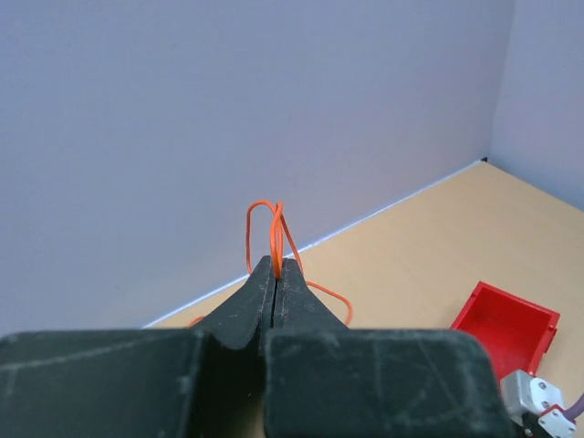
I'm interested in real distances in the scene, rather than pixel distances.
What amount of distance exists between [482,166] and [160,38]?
0.818 m

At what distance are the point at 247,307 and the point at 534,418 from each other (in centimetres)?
33.2

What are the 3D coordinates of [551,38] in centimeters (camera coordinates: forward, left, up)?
(70.0, -50.9, 36.7)

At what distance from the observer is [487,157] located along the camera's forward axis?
0.981 m

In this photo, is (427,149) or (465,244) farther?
(427,149)

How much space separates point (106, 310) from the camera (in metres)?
0.711

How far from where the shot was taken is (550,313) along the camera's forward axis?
529 mm

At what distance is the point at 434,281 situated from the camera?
2.308 ft

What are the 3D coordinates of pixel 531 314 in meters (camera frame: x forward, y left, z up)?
(0.548, -0.368, -0.140)

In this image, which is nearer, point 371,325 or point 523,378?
point 523,378

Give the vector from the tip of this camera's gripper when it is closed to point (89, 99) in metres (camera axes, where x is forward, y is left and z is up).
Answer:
(0.334, 0.274, 0.187)

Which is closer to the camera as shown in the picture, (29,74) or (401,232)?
(29,74)

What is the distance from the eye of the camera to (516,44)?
0.765 m

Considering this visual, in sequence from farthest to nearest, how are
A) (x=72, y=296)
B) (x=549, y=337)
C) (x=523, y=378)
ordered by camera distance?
(x=72, y=296) > (x=549, y=337) > (x=523, y=378)

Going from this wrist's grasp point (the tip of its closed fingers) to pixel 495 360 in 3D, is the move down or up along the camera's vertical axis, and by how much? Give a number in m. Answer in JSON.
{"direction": "down", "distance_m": 0.204}

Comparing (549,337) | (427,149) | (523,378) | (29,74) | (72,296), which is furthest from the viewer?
(427,149)

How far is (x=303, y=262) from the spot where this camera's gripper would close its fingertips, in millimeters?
669

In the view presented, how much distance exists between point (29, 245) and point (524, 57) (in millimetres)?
1022

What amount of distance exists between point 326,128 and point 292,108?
0.090 metres

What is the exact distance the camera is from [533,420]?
0.299 m

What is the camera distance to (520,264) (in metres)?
0.693

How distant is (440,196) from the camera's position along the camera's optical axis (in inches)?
34.60

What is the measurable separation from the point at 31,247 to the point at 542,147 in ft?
3.450

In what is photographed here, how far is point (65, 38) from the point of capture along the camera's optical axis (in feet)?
1.421

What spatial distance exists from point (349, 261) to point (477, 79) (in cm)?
50.4

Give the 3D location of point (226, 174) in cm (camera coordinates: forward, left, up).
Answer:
(65.6, 12.4, 9.1)

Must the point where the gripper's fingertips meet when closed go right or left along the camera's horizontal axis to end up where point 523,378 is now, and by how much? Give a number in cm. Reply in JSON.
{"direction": "right", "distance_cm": 21.8}
